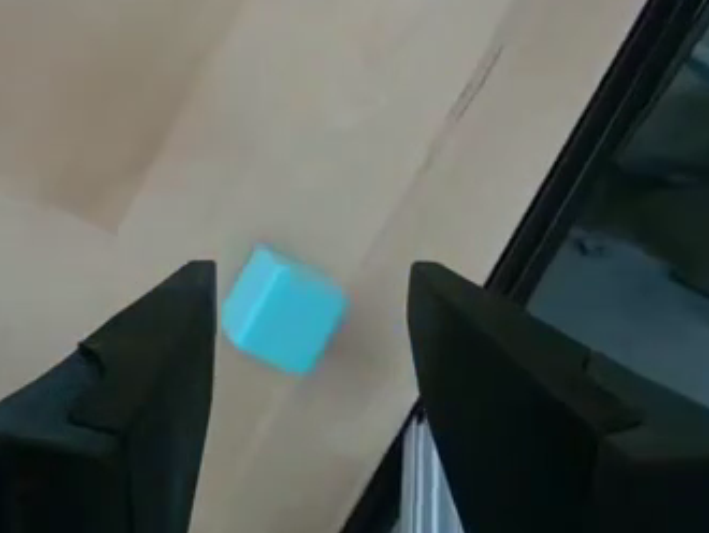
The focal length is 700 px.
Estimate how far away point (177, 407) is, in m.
0.07
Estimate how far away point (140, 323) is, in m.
0.08
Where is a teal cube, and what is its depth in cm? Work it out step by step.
Position in the image: (282, 312)
Edges: (232, 284), (332, 338)
Size in pixels = sqrt((332 - 232)**2 + (338 - 284)**2) = 114 px
Physical size ~ 4.2 cm
Depth = focal length * physical size / size in pixels = 700 * 4.2 / 114 = 25.8 cm
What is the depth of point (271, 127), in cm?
25.3
